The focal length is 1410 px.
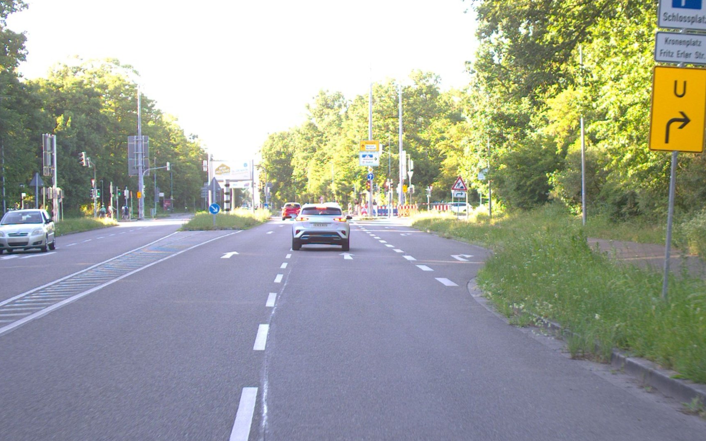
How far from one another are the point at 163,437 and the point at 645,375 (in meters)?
5.28

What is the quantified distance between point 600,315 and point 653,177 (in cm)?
3187

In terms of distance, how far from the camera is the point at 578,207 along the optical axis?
233ft

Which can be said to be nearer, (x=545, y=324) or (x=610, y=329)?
(x=610, y=329)

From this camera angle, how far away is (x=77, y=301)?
2051 cm

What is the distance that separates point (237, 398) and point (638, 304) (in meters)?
4.98

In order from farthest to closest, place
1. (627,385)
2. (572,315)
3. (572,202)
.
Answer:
(572,202) → (572,315) → (627,385)

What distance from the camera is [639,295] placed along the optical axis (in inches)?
553

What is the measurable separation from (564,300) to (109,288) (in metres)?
9.45

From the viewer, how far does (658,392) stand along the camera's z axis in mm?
11709

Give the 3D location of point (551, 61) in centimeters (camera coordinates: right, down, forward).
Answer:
(520, -415, 3697)

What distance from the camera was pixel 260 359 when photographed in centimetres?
1362

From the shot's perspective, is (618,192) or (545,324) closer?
(545,324)

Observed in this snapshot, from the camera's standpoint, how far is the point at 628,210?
53.9 m

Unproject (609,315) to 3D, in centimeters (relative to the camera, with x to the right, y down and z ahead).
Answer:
(262, 96, 1444)

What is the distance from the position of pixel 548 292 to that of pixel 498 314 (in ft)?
2.83

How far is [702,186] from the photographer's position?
44610mm

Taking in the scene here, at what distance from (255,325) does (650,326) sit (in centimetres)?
550

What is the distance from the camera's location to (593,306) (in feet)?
52.3

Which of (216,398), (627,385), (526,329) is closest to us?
(216,398)

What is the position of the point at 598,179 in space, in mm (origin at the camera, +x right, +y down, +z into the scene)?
(10670, -1776, 61272)

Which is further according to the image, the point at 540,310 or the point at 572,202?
the point at 572,202

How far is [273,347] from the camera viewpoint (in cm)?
1454
